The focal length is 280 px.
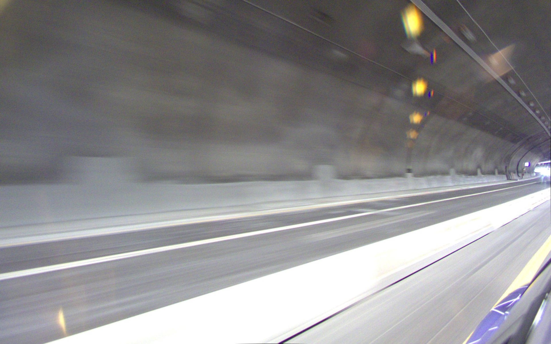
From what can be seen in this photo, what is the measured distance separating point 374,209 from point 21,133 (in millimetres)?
10882

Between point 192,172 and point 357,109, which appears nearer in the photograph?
point 192,172

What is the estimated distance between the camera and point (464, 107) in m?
21.6

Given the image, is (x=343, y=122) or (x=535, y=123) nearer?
(x=343, y=122)

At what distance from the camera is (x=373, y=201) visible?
13489 millimetres

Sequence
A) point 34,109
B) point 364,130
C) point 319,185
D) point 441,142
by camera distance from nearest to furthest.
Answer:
point 34,109 → point 319,185 → point 364,130 → point 441,142

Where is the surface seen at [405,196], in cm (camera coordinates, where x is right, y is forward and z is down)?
(747, 1586, 151)

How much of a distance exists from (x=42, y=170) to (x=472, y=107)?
88.2 feet

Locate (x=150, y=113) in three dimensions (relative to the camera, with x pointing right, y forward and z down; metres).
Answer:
(-3.77, 8.85, -1.64)

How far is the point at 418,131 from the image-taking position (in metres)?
20.3

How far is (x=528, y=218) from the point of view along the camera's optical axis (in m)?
8.81

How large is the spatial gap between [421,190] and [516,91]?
11288 mm

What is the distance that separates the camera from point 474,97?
67.9 feet

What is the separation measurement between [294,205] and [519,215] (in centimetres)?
722

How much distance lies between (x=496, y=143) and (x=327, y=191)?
31.9 meters

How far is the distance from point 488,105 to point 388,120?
12.6 m

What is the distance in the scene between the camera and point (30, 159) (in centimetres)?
712

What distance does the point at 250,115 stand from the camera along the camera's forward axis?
11145mm

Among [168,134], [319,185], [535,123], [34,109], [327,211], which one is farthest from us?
[535,123]

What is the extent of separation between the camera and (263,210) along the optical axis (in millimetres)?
9952

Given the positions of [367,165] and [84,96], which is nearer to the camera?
[84,96]

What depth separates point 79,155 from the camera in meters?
7.79

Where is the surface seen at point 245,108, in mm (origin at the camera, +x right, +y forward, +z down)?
(-1016, 10835, -2220)
